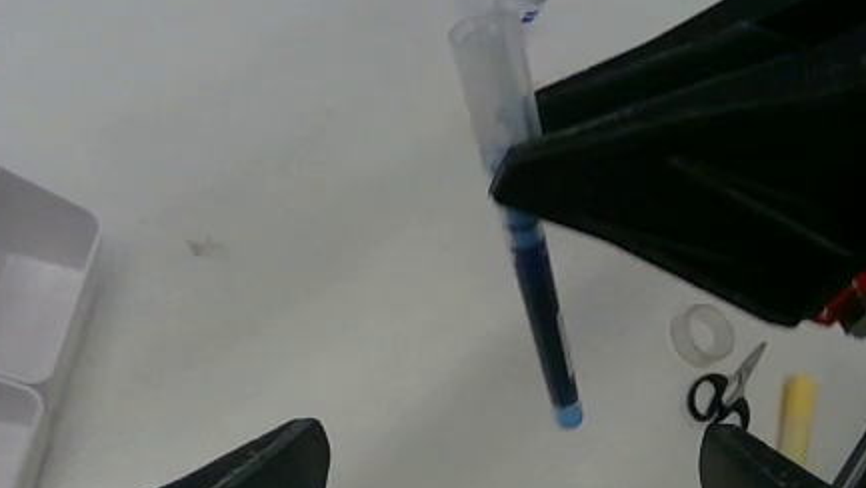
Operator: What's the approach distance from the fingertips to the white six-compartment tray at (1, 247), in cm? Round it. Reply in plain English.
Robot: 22 centimetres.
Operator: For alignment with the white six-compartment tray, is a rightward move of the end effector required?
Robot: No
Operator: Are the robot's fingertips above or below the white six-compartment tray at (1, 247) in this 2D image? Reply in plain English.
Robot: In the 2D image, the robot's fingertips are below the white six-compartment tray at (1, 247).
